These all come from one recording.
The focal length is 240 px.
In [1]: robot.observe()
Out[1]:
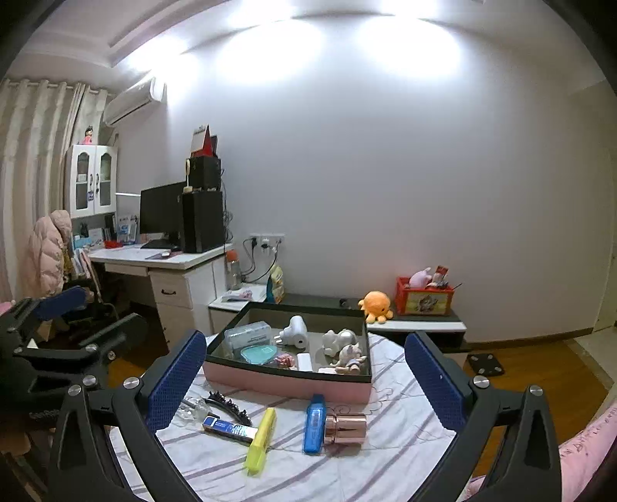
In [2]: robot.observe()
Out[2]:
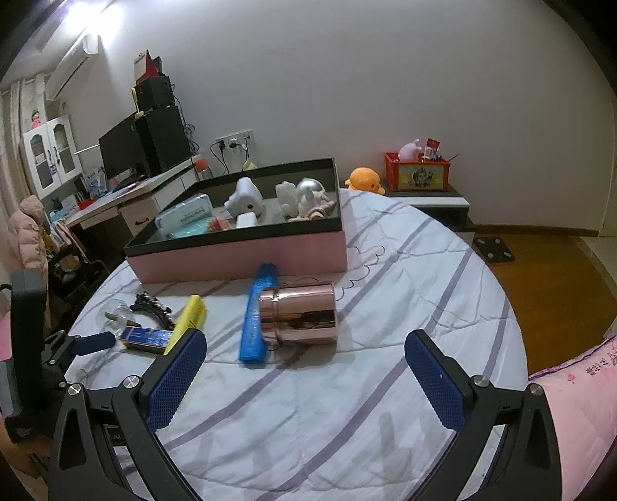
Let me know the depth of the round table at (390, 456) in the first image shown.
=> about 0.215m
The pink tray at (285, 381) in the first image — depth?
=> about 0.333m
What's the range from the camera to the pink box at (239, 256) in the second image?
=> about 0.235m
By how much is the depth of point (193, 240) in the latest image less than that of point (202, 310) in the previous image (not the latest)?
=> 1.035m
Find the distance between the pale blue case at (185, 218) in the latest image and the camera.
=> about 0.311m
